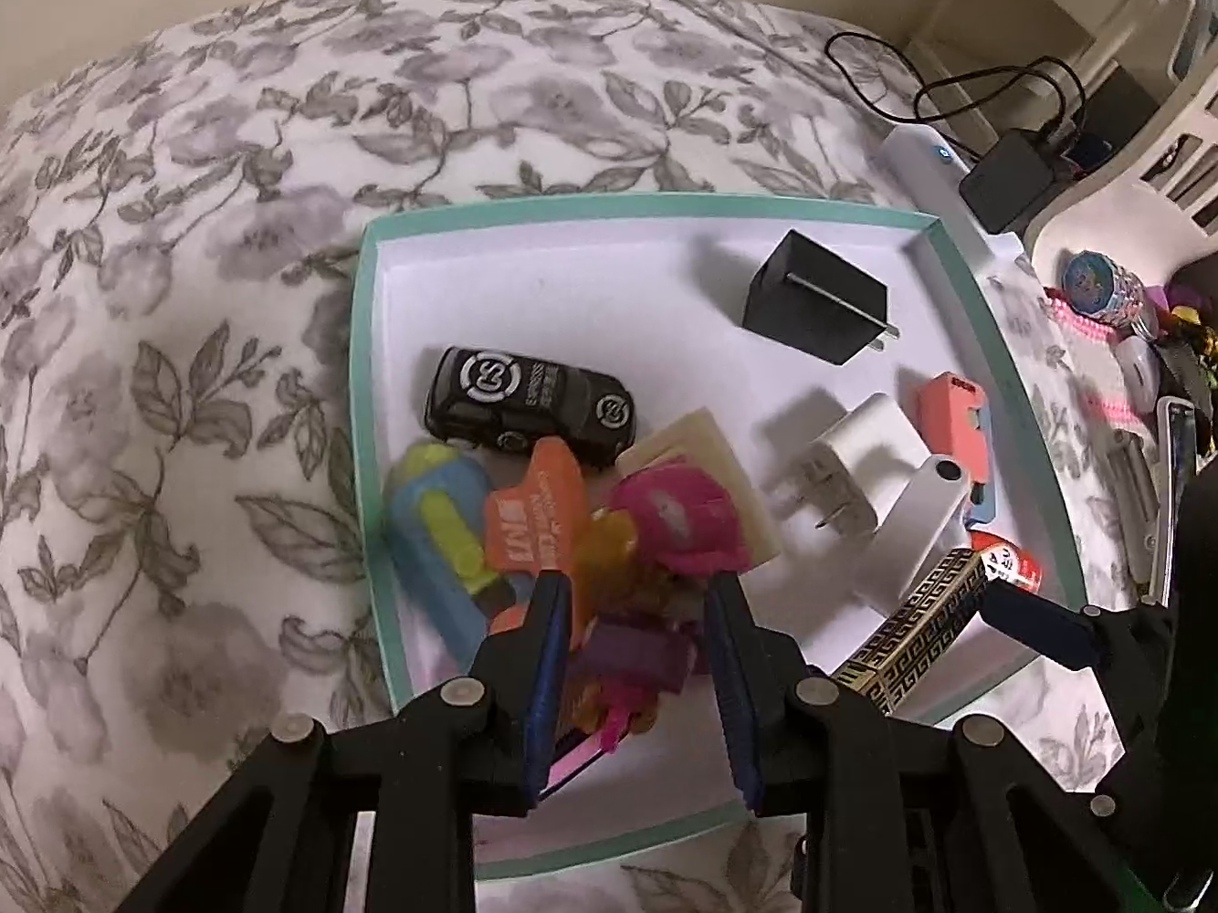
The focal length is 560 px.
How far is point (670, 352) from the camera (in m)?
0.220
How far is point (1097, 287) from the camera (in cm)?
31.3
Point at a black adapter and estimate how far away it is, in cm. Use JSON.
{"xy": [1023, 173], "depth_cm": 23.2}
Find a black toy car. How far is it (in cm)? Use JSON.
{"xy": [489, 399], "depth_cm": 16.8}
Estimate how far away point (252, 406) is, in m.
0.178
